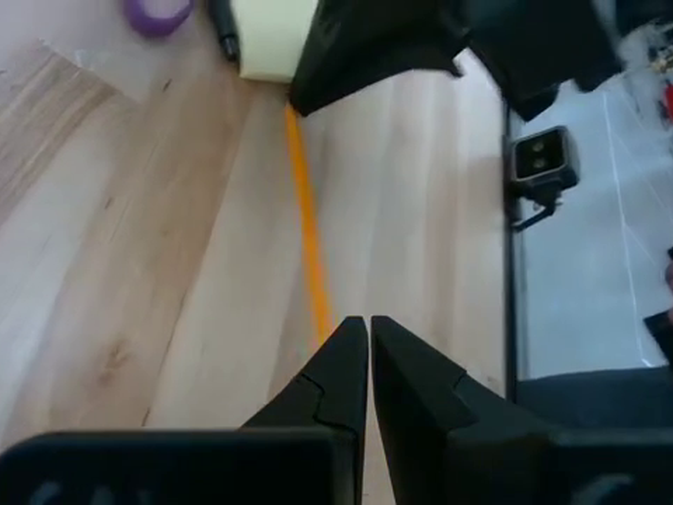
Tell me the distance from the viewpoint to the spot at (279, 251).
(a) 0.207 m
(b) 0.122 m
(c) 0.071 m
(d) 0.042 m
(a)

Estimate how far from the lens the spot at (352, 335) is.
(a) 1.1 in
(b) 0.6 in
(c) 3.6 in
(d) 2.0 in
(c)

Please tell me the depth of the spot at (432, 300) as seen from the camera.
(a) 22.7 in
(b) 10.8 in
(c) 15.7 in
(b)

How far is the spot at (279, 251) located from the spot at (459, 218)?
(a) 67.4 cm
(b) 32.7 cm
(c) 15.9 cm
(c)

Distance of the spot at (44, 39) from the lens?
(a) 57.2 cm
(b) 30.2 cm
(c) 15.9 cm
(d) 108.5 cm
(c)

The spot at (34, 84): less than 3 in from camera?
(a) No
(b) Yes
(a)

